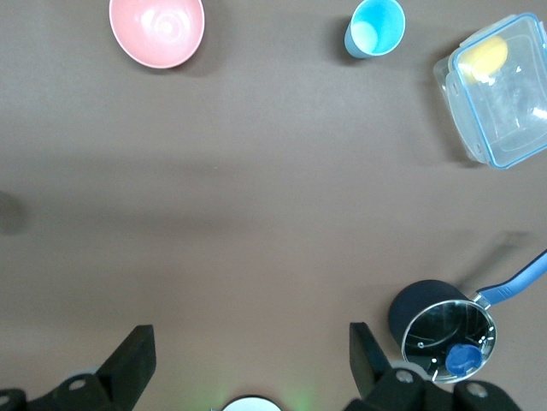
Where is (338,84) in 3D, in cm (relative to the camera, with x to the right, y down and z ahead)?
(10.4, -20.2, 54.4)

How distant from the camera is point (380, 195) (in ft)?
1.95

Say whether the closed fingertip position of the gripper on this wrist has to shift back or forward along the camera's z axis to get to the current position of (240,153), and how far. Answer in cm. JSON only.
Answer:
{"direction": "forward", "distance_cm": 40.4}

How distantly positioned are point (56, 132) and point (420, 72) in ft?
2.02

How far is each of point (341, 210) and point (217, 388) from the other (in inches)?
17.83

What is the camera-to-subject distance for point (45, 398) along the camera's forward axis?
10.4 centimetres

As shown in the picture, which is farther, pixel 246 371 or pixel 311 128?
pixel 246 371

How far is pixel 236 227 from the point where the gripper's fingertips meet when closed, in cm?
44.1

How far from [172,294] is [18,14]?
0.52 metres

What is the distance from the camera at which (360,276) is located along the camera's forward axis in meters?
0.63

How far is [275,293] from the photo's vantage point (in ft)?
2.08

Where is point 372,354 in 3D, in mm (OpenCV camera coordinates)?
(35, 53, 119)

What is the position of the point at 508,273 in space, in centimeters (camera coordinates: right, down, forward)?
(45.6, 13.0, 64.0)

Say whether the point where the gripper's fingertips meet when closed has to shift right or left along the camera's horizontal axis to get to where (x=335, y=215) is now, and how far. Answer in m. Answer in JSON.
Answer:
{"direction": "right", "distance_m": 0.119}

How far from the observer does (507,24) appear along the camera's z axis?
0.48m

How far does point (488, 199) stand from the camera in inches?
23.63

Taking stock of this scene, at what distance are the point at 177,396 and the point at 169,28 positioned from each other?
2.302ft

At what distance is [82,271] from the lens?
2.012ft

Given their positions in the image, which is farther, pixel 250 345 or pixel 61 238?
pixel 250 345

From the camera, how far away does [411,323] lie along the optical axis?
58.3 cm

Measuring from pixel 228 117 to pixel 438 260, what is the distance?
471 millimetres

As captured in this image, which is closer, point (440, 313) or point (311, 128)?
point (311, 128)

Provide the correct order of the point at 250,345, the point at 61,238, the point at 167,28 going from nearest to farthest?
the point at 167,28
the point at 61,238
the point at 250,345

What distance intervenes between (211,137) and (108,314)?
0.40 metres

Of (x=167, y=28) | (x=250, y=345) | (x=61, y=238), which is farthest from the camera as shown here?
(x=250, y=345)

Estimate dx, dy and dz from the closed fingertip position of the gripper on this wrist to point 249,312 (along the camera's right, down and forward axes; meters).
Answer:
(-0.041, 0.145, 0.480)

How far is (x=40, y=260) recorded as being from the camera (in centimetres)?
60.5
